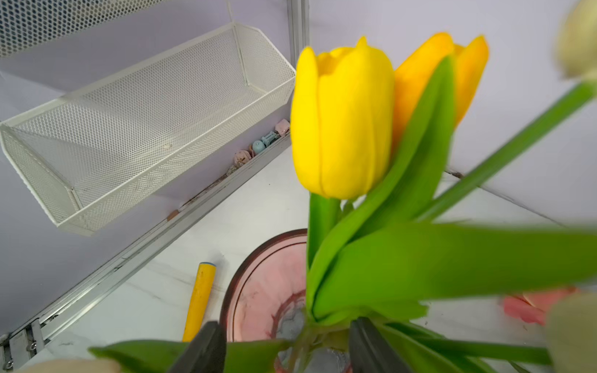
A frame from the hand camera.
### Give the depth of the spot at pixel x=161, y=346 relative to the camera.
The depth is 7.8 centimeters.

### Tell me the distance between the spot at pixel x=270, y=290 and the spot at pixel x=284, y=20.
Around 51.2 centimeters, point to point.

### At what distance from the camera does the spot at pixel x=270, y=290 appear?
About 14.9 centimeters.

